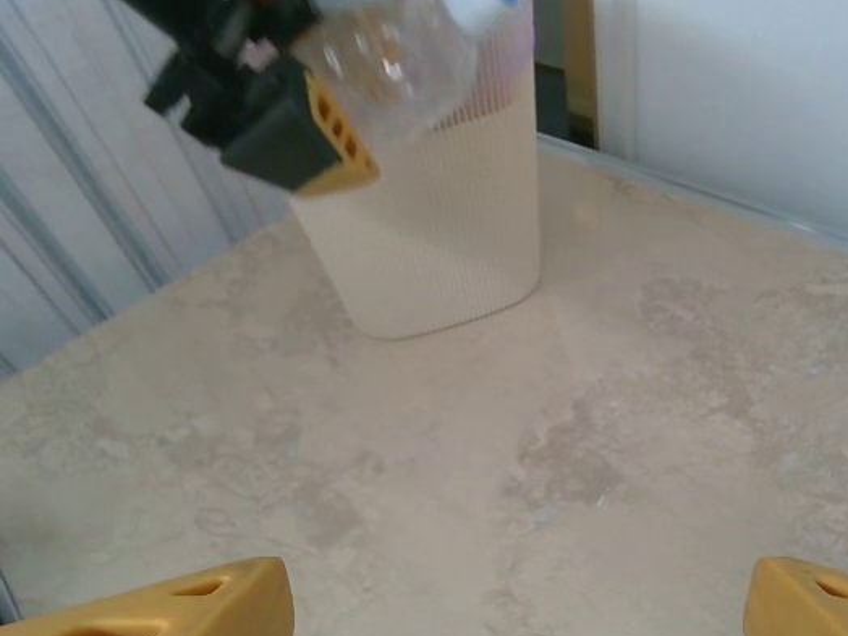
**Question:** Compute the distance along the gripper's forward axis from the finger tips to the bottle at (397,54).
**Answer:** approx. 290mm

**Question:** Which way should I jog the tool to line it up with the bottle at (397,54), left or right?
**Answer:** left

